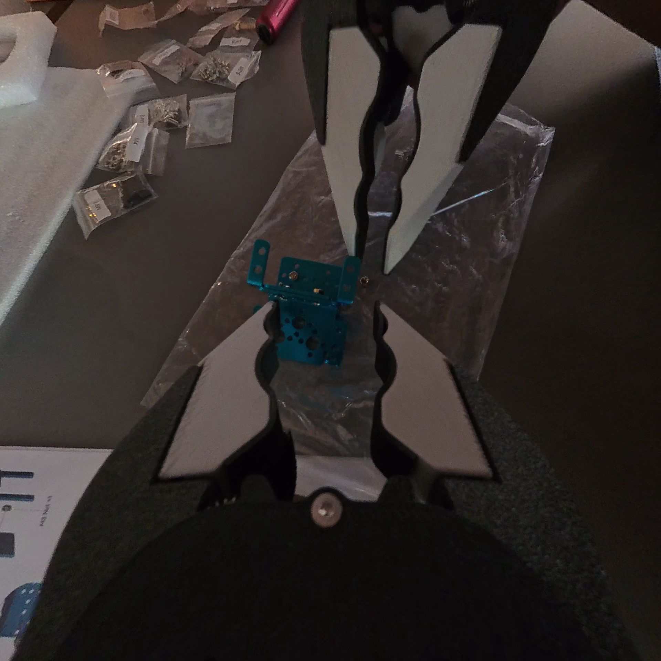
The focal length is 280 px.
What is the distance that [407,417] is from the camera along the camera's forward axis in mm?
74

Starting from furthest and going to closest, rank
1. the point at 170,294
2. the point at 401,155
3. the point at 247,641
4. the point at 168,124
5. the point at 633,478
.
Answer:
the point at 168,124 → the point at 401,155 → the point at 170,294 → the point at 633,478 → the point at 247,641

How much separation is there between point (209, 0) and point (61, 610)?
454mm

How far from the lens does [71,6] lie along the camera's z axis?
0.306 m

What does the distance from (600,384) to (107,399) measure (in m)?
0.287

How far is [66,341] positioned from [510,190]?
12.60 inches

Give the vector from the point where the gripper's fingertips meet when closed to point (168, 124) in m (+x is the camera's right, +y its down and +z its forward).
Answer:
(-0.138, -0.162, 0.085)

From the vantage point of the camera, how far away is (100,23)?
285 millimetres

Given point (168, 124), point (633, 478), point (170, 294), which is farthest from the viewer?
point (168, 124)

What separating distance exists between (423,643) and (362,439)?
117 mm

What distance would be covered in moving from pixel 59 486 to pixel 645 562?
0.299m

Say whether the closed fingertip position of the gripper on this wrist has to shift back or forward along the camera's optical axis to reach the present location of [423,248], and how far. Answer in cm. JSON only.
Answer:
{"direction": "forward", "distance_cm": 3.4}

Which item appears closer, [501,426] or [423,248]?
[501,426]

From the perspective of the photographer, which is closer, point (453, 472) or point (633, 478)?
point (453, 472)

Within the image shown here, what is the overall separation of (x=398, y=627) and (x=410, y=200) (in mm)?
143

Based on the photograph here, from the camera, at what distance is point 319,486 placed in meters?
0.147

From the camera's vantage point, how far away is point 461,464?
6.3 cm

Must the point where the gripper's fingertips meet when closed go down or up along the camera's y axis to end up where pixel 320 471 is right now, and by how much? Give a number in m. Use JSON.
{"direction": "down", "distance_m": 0.090}

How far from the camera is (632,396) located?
0.151m

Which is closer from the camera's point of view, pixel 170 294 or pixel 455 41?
pixel 455 41

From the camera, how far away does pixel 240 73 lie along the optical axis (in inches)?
9.85

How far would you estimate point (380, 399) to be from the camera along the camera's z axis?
80mm

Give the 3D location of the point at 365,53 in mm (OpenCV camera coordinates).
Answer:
(14, -114, 114)

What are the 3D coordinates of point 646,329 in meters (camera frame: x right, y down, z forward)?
(0.184, -0.001, 0.162)

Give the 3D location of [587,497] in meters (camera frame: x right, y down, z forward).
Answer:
(0.128, 0.083, 0.138)

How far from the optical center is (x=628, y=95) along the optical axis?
0.709 feet

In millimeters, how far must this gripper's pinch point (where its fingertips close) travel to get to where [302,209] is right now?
92
